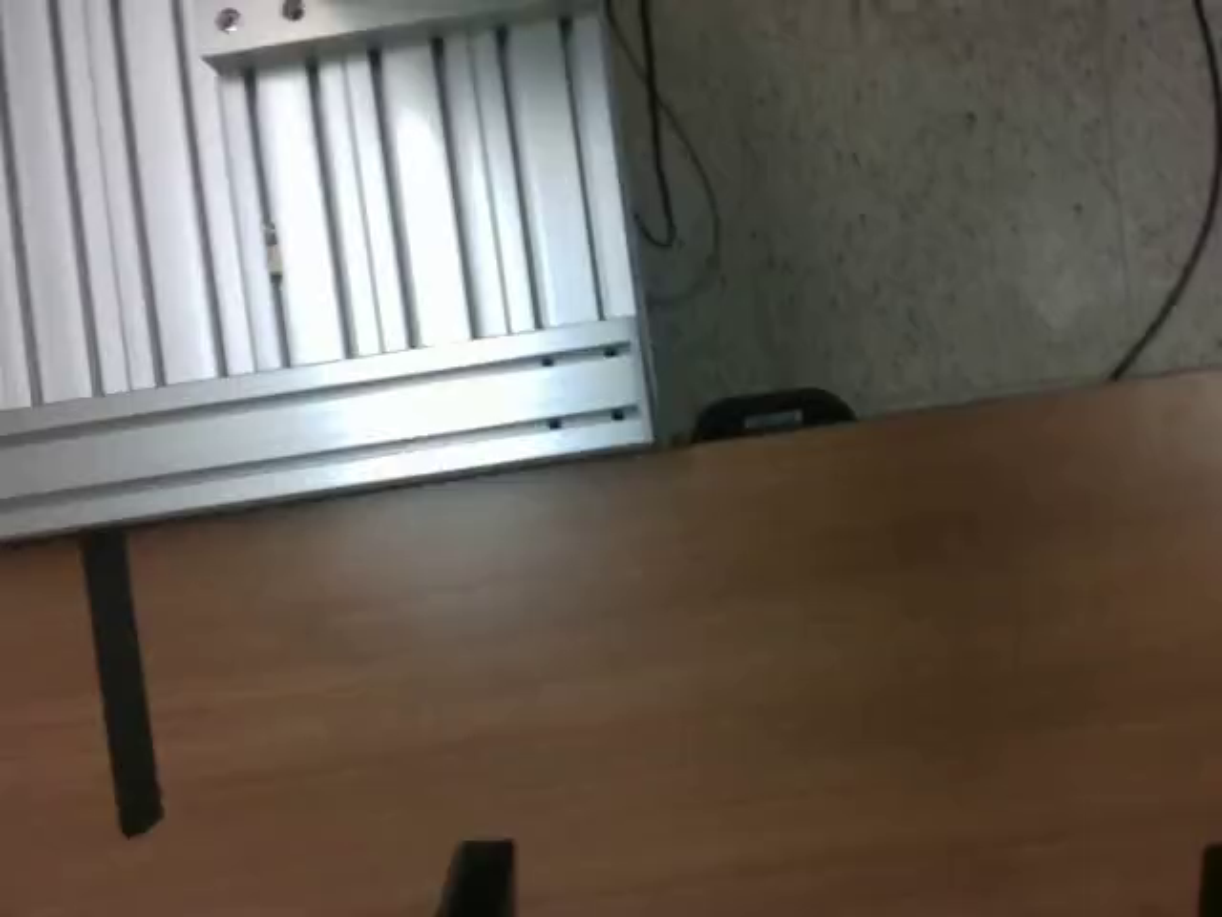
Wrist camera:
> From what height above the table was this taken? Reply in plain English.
The lens's height over the table is 23.4 inches.
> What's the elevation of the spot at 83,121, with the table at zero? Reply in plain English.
The spot at 83,121 is 2.0 inches above the table.
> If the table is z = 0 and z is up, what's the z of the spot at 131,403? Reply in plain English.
Relative to the table, the height of the spot at 131,403 is 2.1 inches.
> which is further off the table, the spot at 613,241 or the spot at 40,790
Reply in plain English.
The one that's higher is the spot at 613,241.
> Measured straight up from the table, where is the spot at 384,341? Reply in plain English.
The spot at 384,341 is 1.9 inches above the table.
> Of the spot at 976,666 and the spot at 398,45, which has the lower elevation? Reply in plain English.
The one that's lower is the spot at 976,666.
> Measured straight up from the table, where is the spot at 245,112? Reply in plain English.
Measured up from the table, the spot at 245,112 is at 2.1 inches.
